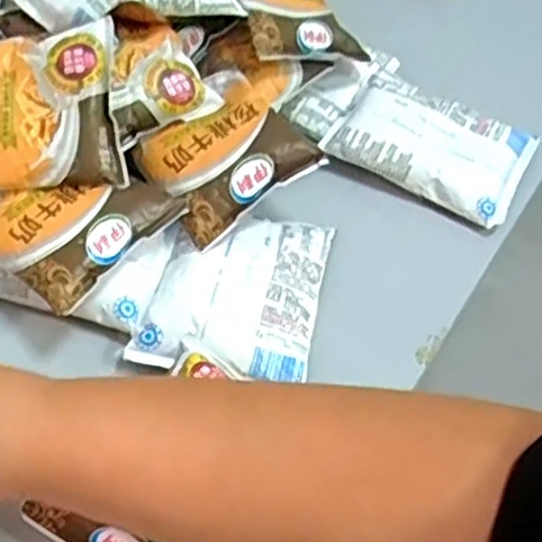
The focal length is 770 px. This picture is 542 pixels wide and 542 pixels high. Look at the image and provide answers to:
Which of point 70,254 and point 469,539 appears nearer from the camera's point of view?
point 469,539

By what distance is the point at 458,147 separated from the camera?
52.4 centimetres

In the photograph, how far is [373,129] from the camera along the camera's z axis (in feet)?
1.73

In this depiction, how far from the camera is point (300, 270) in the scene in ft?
1.48

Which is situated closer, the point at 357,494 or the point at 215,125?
the point at 357,494

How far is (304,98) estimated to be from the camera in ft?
1.81

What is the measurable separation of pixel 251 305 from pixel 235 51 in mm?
196

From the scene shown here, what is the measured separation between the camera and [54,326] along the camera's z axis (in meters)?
0.43

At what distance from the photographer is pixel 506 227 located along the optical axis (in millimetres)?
506

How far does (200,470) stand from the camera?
29.9 cm

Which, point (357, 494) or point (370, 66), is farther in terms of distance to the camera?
point (370, 66)

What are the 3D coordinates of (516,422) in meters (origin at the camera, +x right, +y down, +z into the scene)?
(0.105, 0.065, 0.332)

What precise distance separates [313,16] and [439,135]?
116mm

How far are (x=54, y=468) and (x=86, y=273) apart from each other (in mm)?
140

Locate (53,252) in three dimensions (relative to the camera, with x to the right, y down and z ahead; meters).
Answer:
(-0.115, -0.010, 0.406)

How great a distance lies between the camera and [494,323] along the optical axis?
6.059 feet

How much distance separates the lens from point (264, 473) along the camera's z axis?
0.995ft

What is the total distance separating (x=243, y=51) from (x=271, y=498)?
0.33 m

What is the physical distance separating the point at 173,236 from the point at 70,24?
0.454ft

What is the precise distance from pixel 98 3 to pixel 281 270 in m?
0.19

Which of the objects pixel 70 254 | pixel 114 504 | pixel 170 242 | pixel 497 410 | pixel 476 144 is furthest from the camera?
pixel 476 144

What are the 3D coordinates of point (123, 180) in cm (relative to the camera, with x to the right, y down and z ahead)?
(-8.4, -5.1, 43.6)

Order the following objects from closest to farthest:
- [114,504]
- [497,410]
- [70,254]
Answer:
1. [114,504]
2. [497,410]
3. [70,254]
